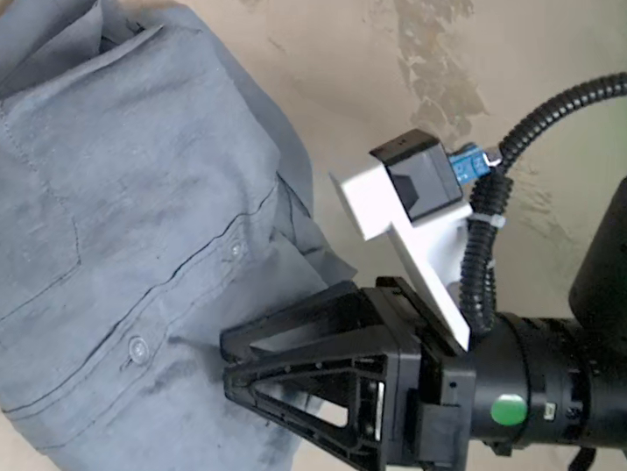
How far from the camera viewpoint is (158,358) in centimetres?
30.4

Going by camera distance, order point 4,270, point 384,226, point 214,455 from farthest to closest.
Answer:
point 214,455 → point 384,226 → point 4,270

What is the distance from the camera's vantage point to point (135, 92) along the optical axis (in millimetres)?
289

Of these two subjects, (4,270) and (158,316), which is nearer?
(4,270)

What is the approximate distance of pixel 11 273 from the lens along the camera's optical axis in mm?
252

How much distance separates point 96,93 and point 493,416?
0.763 feet

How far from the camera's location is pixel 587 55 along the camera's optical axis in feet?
2.339

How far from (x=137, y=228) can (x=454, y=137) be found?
331 mm

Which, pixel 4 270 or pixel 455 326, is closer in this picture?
pixel 4 270

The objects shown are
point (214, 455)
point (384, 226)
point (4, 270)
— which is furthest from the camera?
point (214, 455)

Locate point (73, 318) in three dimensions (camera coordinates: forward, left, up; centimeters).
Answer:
(27.0, 11.3, -3.9)

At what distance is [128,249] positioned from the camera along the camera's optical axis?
0.289m

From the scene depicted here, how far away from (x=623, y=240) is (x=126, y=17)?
264 mm

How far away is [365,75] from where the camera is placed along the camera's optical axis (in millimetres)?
494

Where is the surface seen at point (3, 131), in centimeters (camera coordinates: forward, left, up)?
(24.3, 13.8, 4.6)

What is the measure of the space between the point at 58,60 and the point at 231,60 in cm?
11.8

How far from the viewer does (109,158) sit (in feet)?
0.921

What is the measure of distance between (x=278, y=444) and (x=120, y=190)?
0.166 metres

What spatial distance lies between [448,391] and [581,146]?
44.4cm

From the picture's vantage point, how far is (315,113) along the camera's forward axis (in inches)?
17.80

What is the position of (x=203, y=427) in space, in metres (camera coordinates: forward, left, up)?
(0.321, 0.058, -0.097)

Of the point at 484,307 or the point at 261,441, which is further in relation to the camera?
the point at 261,441

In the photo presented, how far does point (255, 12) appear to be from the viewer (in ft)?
1.402
